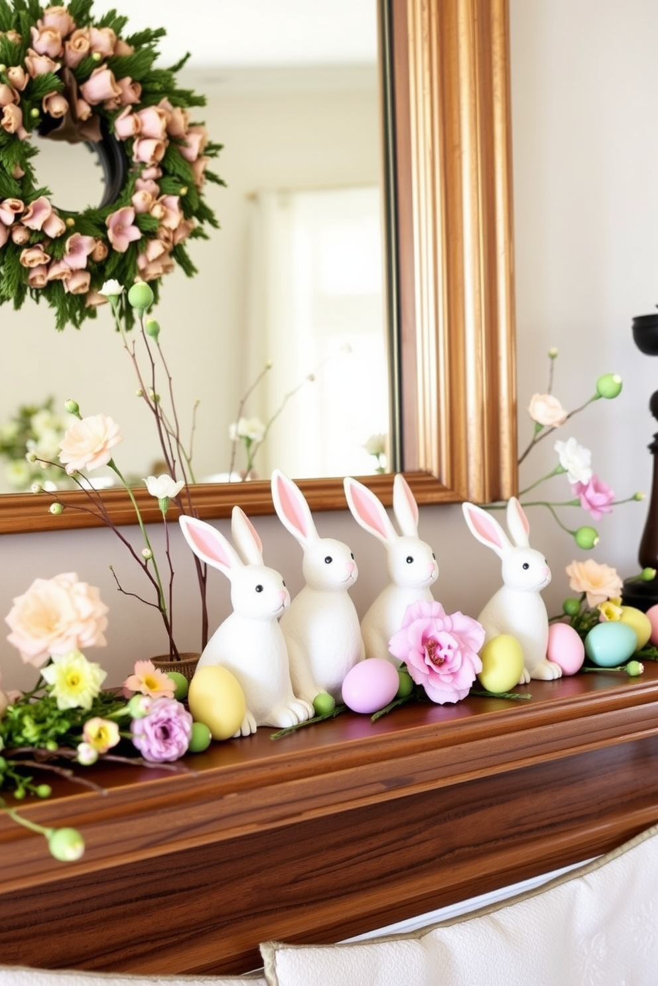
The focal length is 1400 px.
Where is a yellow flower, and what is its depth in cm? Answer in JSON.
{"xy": [74, 680], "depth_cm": 100.5}
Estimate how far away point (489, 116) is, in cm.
142.8
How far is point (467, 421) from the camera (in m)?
1.424
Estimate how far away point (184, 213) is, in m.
1.297
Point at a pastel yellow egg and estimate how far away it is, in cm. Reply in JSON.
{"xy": [217, 701], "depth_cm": 106.3}
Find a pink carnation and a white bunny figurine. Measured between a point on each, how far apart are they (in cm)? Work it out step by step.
Pink carnation: at (439, 650), depth ≈ 115.6 cm
White bunny figurine: at (319, 602), depth ≈ 116.5 cm
Difference across the image ≈ 10.7 cm
Depth difference = 116.5 − 115.6 = 0.9 cm
Total distance = √(difference across the image² + depth difference²) = √(10.7² + 0.9²) = 10.7 cm
